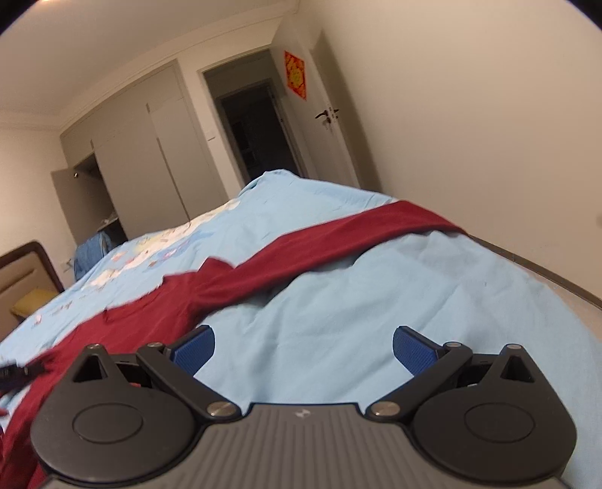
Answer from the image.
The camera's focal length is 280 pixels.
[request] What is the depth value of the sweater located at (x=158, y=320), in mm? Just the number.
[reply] 349
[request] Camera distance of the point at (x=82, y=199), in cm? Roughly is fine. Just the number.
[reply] 251
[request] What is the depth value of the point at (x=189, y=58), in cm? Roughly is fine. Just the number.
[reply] 225
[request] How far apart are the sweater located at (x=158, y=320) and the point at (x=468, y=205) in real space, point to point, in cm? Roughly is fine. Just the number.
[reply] 165
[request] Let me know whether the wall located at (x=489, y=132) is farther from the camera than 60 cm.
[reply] Yes
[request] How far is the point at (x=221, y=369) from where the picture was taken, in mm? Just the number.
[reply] 237
